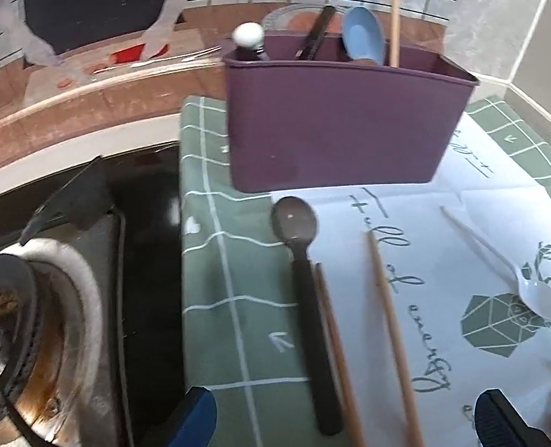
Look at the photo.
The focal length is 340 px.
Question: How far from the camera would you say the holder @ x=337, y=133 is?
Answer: 23.8 cm

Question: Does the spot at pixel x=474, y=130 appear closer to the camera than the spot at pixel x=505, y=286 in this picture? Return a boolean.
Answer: False

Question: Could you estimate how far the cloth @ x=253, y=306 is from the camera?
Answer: 18.3 cm

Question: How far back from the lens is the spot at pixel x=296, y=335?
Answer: 18.2 cm

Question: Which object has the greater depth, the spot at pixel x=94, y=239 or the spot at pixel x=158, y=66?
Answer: The spot at pixel x=158, y=66

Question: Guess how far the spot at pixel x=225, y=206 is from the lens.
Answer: 24.3 cm

